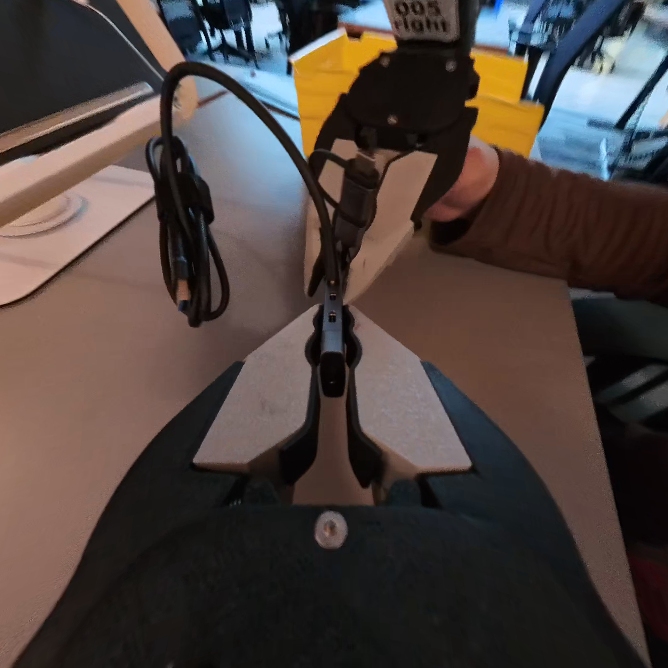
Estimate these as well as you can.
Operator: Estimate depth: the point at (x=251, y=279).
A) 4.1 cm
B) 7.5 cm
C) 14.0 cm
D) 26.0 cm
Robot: D
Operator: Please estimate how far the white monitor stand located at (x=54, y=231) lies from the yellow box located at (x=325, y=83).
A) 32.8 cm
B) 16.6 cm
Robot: A
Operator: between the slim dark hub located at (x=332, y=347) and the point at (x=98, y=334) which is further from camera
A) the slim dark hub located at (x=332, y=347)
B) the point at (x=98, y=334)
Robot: B
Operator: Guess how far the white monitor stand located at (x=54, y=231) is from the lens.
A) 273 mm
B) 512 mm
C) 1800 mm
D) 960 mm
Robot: A
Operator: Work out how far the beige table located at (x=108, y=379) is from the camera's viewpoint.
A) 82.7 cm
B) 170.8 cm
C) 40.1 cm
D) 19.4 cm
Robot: D
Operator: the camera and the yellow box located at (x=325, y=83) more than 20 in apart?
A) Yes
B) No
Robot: B
